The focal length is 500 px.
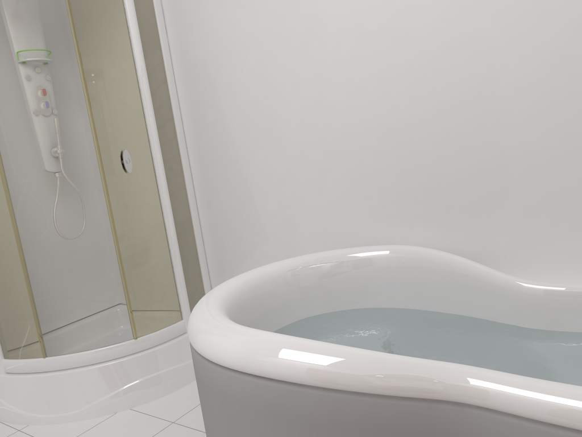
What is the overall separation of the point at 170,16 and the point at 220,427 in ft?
6.54

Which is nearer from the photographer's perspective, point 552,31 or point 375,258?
point 552,31

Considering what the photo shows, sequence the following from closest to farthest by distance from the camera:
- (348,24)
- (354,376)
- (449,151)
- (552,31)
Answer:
(354,376) < (552,31) < (449,151) < (348,24)

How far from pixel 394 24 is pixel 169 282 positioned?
1542 millimetres

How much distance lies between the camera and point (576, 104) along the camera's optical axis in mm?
1584

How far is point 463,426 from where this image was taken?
3.45 ft

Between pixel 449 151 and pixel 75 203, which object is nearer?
pixel 449 151

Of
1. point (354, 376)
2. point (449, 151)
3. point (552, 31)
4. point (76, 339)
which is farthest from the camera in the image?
point (76, 339)

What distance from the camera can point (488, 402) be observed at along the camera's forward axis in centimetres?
101

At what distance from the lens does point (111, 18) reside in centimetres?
225

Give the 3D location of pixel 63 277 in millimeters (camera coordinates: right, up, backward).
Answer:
(-1332, -347, -2949)

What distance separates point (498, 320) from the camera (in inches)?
63.8

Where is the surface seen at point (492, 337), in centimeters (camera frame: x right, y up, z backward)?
(61, -36, -152)

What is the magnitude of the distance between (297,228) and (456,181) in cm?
76

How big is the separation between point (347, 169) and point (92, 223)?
5.87ft

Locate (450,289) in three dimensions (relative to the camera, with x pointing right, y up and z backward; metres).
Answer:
(0.56, -0.25, -1.76)

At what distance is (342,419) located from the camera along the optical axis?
1.10 metres

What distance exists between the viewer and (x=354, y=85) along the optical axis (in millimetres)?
2008

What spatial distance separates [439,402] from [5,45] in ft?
9.25

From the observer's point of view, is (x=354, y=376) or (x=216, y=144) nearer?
(x=354, y=376)

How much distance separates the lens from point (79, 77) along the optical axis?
3.01 metres

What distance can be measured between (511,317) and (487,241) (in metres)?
0.34

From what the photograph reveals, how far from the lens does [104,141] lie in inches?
88.0
